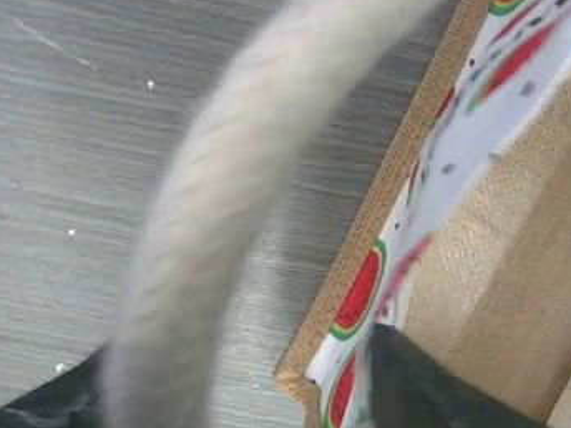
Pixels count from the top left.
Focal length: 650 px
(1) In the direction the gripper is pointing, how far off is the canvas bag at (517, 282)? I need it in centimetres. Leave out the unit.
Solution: 10.0
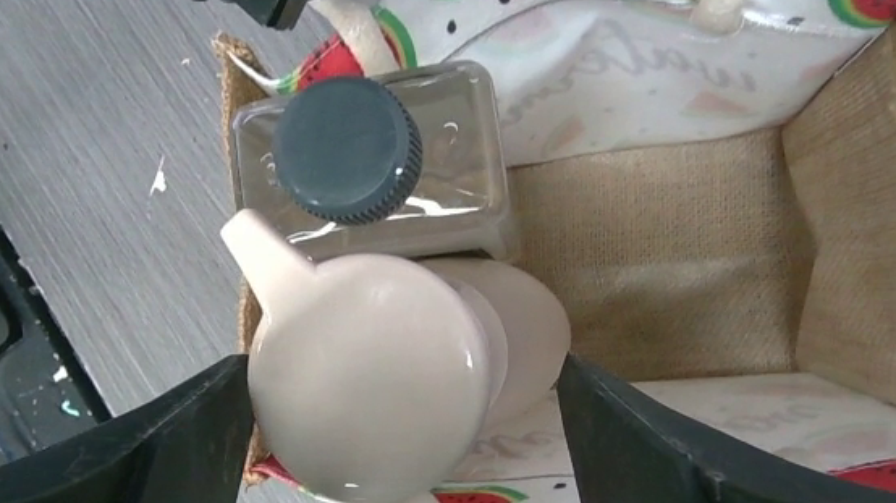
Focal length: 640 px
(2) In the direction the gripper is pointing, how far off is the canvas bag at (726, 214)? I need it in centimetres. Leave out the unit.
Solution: 13.7
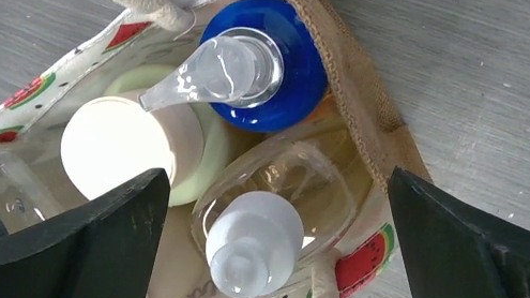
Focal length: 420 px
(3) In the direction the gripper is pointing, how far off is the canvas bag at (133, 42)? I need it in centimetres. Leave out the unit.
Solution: 5.4
